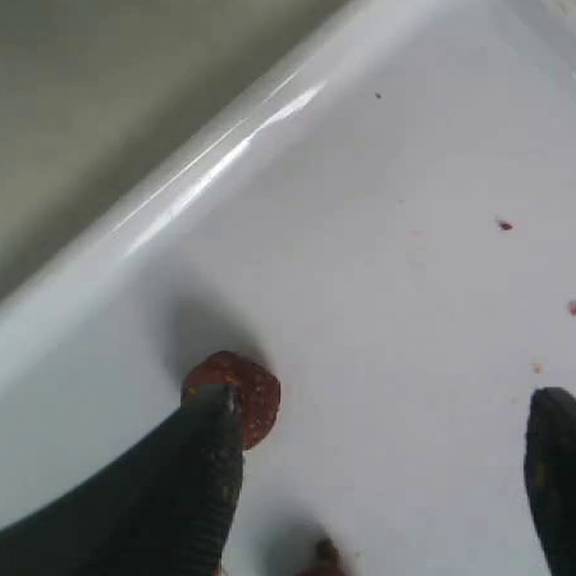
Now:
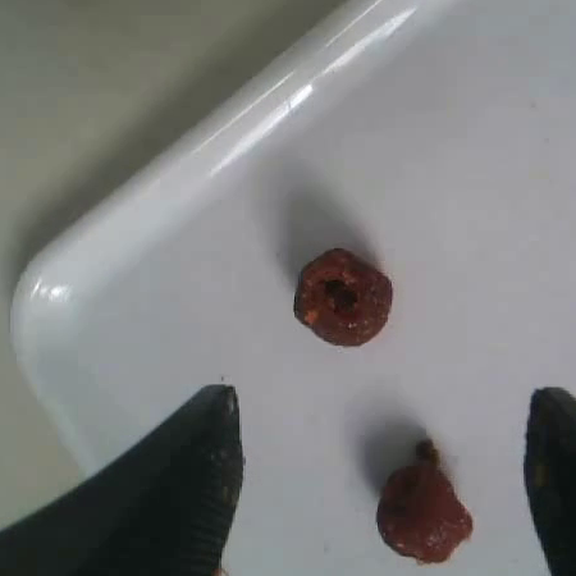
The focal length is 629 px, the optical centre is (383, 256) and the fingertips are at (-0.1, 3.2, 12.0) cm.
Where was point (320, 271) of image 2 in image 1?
[204, 375]
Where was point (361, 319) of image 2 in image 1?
[248, 422]
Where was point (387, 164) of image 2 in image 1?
[271, 264]
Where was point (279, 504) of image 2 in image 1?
out of view
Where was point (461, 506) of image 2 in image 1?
out of view
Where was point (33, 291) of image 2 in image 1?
out of view
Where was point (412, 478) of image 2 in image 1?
out of view
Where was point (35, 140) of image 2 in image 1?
out of view
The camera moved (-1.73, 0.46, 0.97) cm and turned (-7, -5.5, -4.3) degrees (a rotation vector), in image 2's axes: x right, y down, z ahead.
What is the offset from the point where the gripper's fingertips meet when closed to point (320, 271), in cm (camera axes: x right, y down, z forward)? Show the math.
Match in image 1: (204, 375)
Lens distortion: small
Without the rotation = (204, 375) rotated by (7, 5.5, 4.3) degrees = (265, 284)
Shift in x = 265 - 320 = -55 px
Pixels from centre = 265 - 383 = -118 px
Depth = (focal length * move right - pixels from centre * move ahead) / shift = (629 * (-1.73) - (-118) * 0.97) / (-55) = (-1088.17 - (-114.46)) / (-55) = -973.71 / (-55) = 17.7 cm
Right of the camera = (x - centre x) * depth / focal length = (320 - 383) * 17.7 / 629 = -1.8 cm
Down from the camera = (y - centre y) * depth / focal length = (271 - 256) * 17.7 / 629 = 0.4 cm
From the fingertips = (right, down, depth) - fingertips = (-1.8, 0.4, 17.7) - (-0.1, 3.2, 12.0) = (-1.7, -2.8, 5.7) cm
Would closing now pinch that exact spot? no
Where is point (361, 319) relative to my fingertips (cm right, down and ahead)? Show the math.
Match in image 1: (248, 422)
Lens distortion: small
Without the rotation = (248, 422) rotated by (7, 5.5, 4.3) degrees = (304, 332)
Shift in x = 304 - 361 = -57 px
Pixels from centre = 304 - 383 = -79 px
Depth = (focal length * move right - pixels from centre * move ahead) / shift = (629 * (-1.73) - (-79) * 0.97) / (-57) = (-1088.17 - (-76.63)) / (-57) = -1011.54 / (-57) = 17.7 cm
Right of the camera = (x - centre x) * depth / focal length = (361 - 383) * 17.7 / 629 = -0.6 cm
Down from the camera = (y - centre y) * depth / focal length = (319 - 256) * 17.7 / 629 = 1.8 cm
From the fingertips = (right, down, depth) - fingertips = (-0.6, 1.8, 17.7) - (-0.1, 3.2, 12.0) = (-0.5, -1.4, 5.7) cm
Would closing now pinch that exact spot? no
